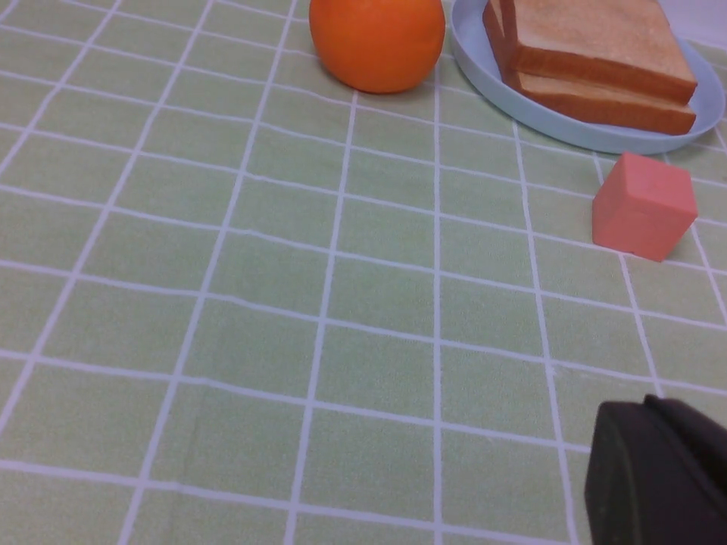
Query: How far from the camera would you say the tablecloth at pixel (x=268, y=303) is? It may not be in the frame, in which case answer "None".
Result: about 273 millimeters
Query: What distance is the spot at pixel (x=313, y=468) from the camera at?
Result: about 231 millimeters
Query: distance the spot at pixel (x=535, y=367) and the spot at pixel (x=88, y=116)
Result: about 233 millimeters
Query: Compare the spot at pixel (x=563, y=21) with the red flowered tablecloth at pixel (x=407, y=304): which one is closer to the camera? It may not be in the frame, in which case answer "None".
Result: None
